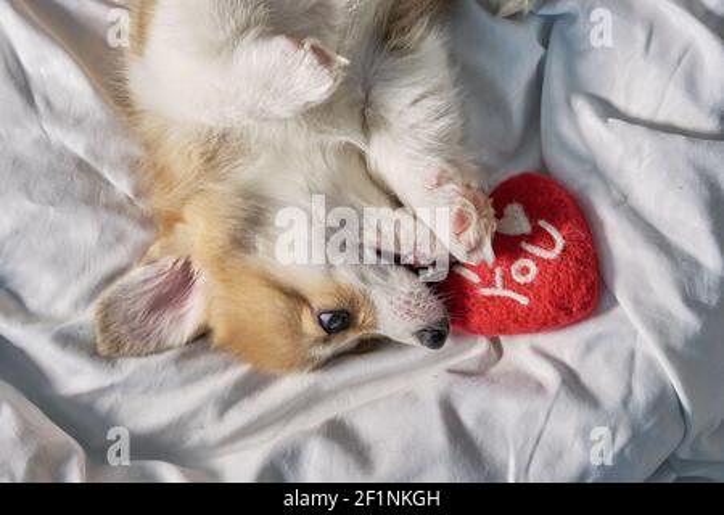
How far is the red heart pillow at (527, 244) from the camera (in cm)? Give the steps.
Endpoints: (437, 286), (602, 286)
True span ~ 10.1 cm
Span in the image = 602 - 437 = 165 px
Focal length ~ 1290 px
Depth = focal length * true span / span in the image = 1290 * 10.1 / 165 = 79.0 cm
